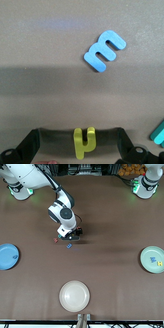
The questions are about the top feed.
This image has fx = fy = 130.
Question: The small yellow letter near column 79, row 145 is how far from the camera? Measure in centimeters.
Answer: I'd estimate 14.0 cm.

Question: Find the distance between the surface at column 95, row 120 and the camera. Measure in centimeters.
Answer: Somewhere near 14.2 cm.

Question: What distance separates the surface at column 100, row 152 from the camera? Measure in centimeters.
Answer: Roughly 14.9 cm from the viewpoint.

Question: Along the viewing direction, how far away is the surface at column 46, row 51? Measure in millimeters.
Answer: Around 132 mm.

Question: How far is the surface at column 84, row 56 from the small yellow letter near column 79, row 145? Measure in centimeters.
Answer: My estimate is 9.3 cm.

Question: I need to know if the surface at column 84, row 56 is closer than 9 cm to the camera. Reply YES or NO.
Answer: NO

